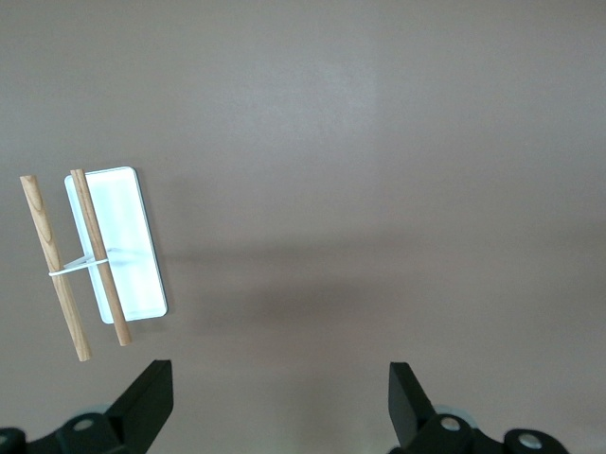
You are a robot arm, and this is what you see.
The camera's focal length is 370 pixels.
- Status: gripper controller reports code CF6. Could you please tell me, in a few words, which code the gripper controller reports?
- The code is CF6.
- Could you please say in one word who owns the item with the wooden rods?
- Unknown
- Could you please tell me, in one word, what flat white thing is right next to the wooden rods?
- Panel
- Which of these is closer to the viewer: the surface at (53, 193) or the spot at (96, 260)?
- the spot at (96, 260)
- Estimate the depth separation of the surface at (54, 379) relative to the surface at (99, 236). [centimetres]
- 14.7 centimeters
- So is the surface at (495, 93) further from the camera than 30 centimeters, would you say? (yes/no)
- yes
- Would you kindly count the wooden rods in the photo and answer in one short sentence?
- There are two wooden rods.
